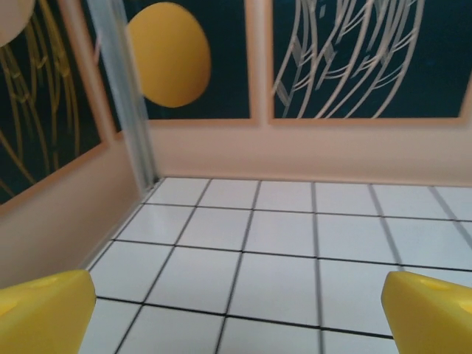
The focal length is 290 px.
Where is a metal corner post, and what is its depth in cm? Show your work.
Pixel: (129, 110)
Endpoints: (113, 99), (140, 92)
Span in pixels = √((140 − 113)² + (99 − 92)²) = 28 px
Physical span ≈ 5.4 cm
Distance = focal length × physical span ÷ span in pixels = 290 × 5.4 ÷ 28 = 55.9 cm
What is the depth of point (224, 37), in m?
0.498
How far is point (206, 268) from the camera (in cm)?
38.1
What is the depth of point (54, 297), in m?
0.075
